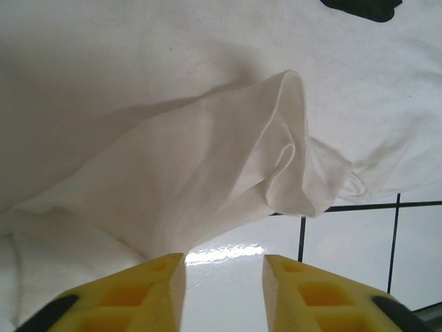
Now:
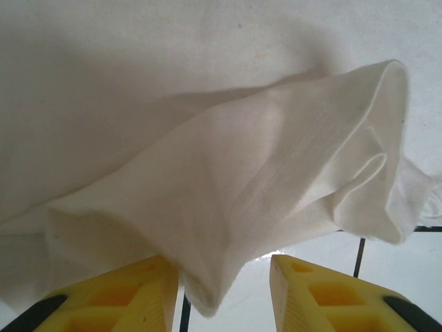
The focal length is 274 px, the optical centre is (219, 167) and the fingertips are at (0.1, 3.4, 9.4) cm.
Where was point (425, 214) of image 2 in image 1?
[349, 193]
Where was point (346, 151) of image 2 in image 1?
[268, 146]
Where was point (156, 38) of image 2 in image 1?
[100, 63]
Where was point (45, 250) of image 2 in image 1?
[14, 249]
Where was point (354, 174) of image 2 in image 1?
[275, 163]
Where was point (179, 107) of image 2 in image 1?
[125, 118]
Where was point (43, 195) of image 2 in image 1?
[9, 202]
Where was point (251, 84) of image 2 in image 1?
[187, 95]
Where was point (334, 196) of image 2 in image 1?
[265, 184]
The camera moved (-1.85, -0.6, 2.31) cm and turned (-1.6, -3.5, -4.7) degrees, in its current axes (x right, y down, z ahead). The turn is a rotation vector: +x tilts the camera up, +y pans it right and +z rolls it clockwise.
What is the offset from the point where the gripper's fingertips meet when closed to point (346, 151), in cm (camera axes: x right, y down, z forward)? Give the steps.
Same point in image 1: (268, 146)
Lens distortion: small
Without the rotation = (268, 146) rotated by (1.6, 3.5, 4.7) degrees = (288, 143)
Parallax in x = 288 − 346 = -58 px
Pixels from centre = 288 − 219 = 69 px
Depth = (focal length × move right − pixels from centre × move ahead) ÷ parallax = (274 × (-1.85) − 69 × 2.31) ÷ (-58) = (-506.9 − 159.39) ÷ (-58) = -666.29 ÷ (-58) = 11.5 cm
Right of the camera = (x − centre x) × depth ÷ focal length = (346 − 219) × 11.5 ÷ 274 = 5.3 cm
Down from the camera = (y − centre y) × depth ÷ focal length = (151 − 167) × 11.5 ÷ 274 = -0.7 cm
From the fingertips = (right, down, depth) − fingertips = (5.3, -0.7, 11.5) − (0.1, 3.4, 9.4) = (5.2, -4.1, 2.1) cm
Between the fingers? no
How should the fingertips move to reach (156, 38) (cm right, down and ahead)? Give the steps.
Same point in image 1: (100, 63)
Lens distortion: small
Without the rotation = (100, 63) rotated by (1.6, 3.5, 4.7) degrees = (127, 48)
Parallax in x = 127 − 156 = -29 px
Pixels from centre = 127 − 219 = -92 px
Depth = (focal length × move right − pixels from centre × move ahead) ÷ parallax = (274 × (-1.85) − (-92) × 2.31) ÷ (-29) = (-506.9 − (-212.52)) ÷ (-29) = -294.38 ÷ (-29) = 10.2 cm
Right of the camera = (x − centre x) × depth ÷ focal length = (156 − 219) × 10.2 ÷ 274 = -2.3 cm
Down from the camera = (y − centre y) × depth ÷ focal length = (38 − 167) × 10.2 ÷ 274 = -4.8 cm
From the fingertips = (right, down, depth) − fingertips = (-2.3, -4.8, 10.2) − (0.1, 3.4, 9.4) = (-2.4, -8.2, 0.8) cm
Between the fingers? no
